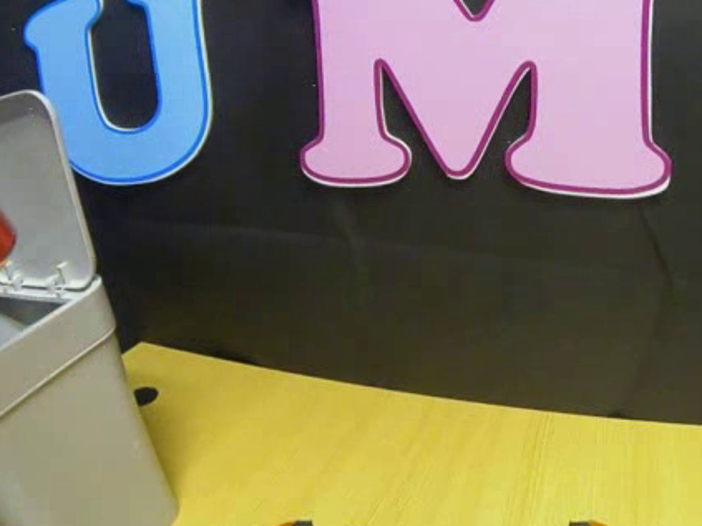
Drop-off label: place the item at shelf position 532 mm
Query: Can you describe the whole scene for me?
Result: A grey bin with its lid raised stands at the left on a yellow wood-grain surface. Behind it is a black backdrop with a blue letter and a pink letter, and part of something red shows at the left edge.
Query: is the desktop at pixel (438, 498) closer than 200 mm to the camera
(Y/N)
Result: N
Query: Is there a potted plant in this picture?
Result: No, there isn't one.
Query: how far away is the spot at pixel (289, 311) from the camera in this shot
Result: That's 612 mm.
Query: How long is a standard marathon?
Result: A standard marathon is about 42.2 kilometres long.
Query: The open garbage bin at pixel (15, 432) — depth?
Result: 298 mm.
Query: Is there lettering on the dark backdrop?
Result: Yes, large colourful letters are fixed to it.
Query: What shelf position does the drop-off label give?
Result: 532 mm
